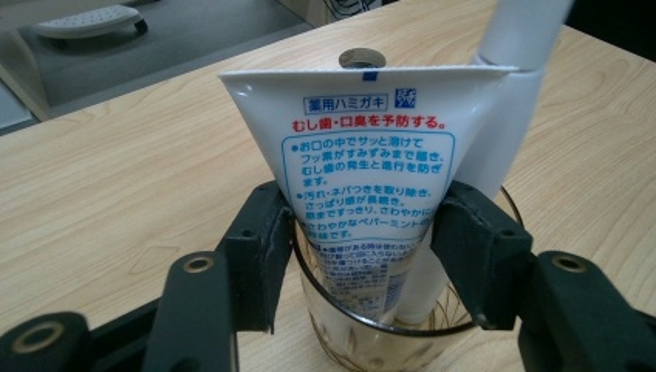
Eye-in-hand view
Question: Estimate depth: the spot at pixel 172,174. Round it. Tell me briefly.
Answer: Depth: 10 inches.

Question: Which is at a greater distance from the camera, the spot at pixel 570,264 or the spot at pixel 99,45? Tell me briefly.
Answer: That would be the spot at pixel 99,45.

Question: how much further is the spot at pixel 61,104 than the spot at pixel 324,346 from the cam
Round it. Tell me briefly.
Answer: That's about 39 inches.

Question: How far does the camera sit from the spot at pixel 194,205? Round it. Tell me briefly.
Answer: I'd estimate 9 inches.

Question: what is distance of the spot at pixel 203,248 to the camera
Round it. Tell me briefly.
Answer: Estimated at 8 inches.

Question: Say how far the spot at pixel 172,174 is from the spot at pixel 203,248. Round it. Tell me briefly.
Answer: ~3 inches

